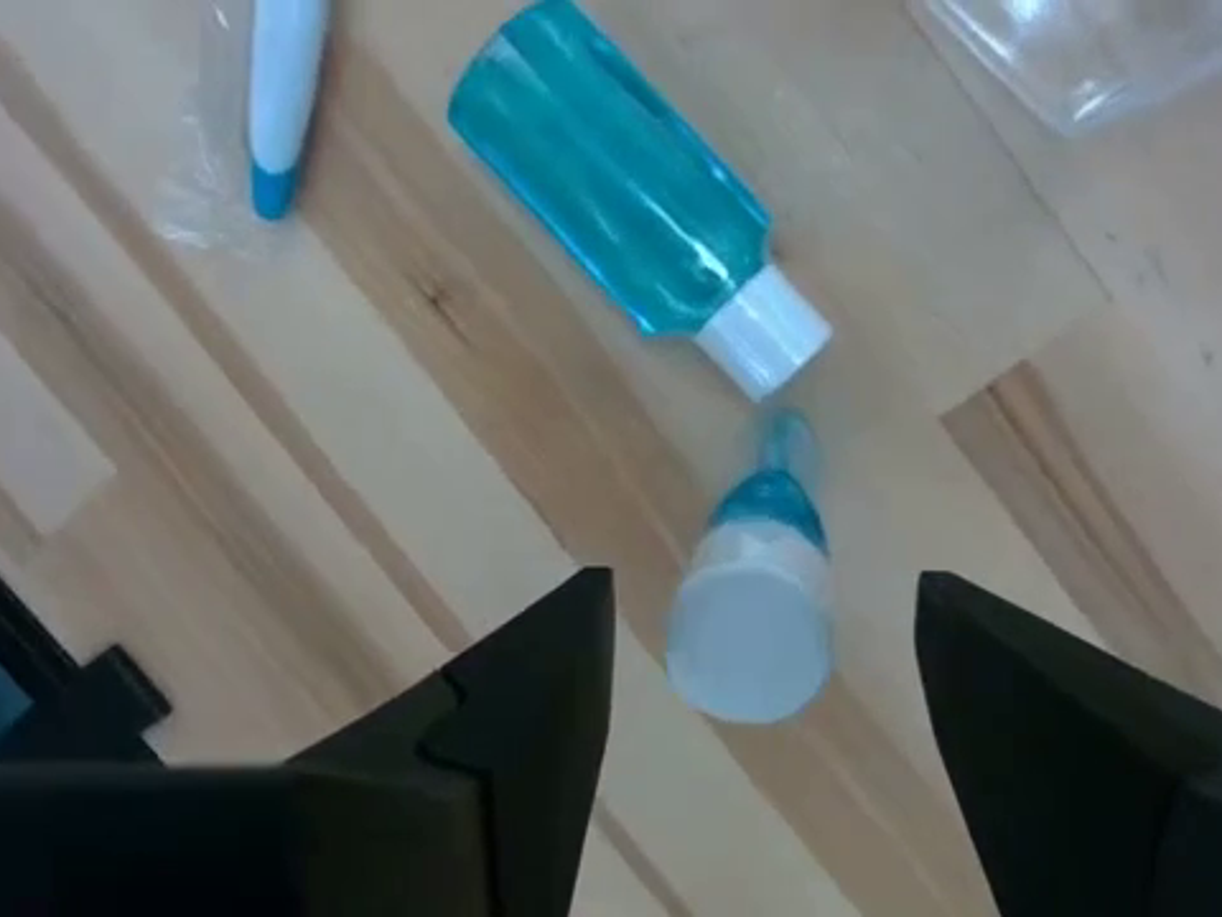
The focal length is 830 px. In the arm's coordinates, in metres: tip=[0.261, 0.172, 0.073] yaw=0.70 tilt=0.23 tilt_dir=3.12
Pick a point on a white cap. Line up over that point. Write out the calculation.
White cap: pixel (765, 334)
Where the gripper would land: (767, 600)
Gap right in the image ≈ -0.007 m
Gap up in the image ≈ 0.031 m
Image right, in the arm's axes = (cos(yaw), sin(yaw)) = (cos(0.70), sin(0.70)) = (0.765, 0.644)
Image up, in the arm's axes = (-sin(yaw), cos(yaw)) = (-0.644, 0.765)
Move = gap right × image right + gap up × image up = -0.007 × (0.765, 0.644) + 0.031 × (-0.644, 0.765) = (-0.025, 0.019) m
New position = tip + move = (0.261, 0.172) + (-0.025, 0.019) = (0.236, 0.191) m
Length of the move = √((-0.025)² + 0.019²) = 0.031 m
Already lined up (within 0.02 m)? 0.031 ≥ 0.02, so no
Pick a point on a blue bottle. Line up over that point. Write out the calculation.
Blue bottle: pixel (566, 123)
Where the gripper would land: (767, 600)
Gap right in the image ≈ -0.047 m
Gap up in the image ≈ 0.071 m
Image right, in the arm's axes = (cos(yaw), sin(yaw)) = (cos(0.70), sin(0.70)) = (0.765, 0.644)
Image up, in the arm's axes = (-sin(yaw), cos(yaw)) = (-0.644, 0.765)
Move = gap right × image right + gap up × image up = -0.047 × (0.765, 0.644) + 0.071 × (-0.644, 0.765) = (-0.082, 0.024) m
New position = tip + move = (0.261, 0.172) + (-0.082, 0.024) = (0.179, 0.196) m
Length of the move = √((-0.082)² + 0.024²) = 0.085 m
Already lined up (within 0.02 m)? 0.085 ≥ 0.02, so no
